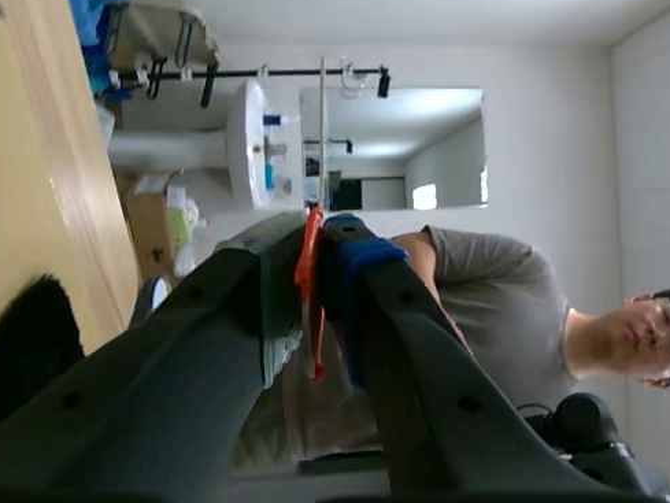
Q: Now find how far the person at (524, 310) is from the spot at (598, 130).
A: Close to 1.79 meters.
Q: Need the camera-distance difference: the spot at (615, 247) minus the black furry cloth at (3, 365).
A: 2.24 meters more distance.
Q: The spot at (266, 143) closer than the person at (524, 310)? Yes or no?
A: no
Q: Depth of the spot at (598, 130) from the viewer?
A: 2.38 meters, roughly.
Q: Tell me which of the spot at (482, 215) and the spot at (233, 144) is more distant from the lens.
A: I think the spot at (482, 215).
Q: Guess how far the spot at (361, 363) is from the lens.
A: Around 0.10 meters.
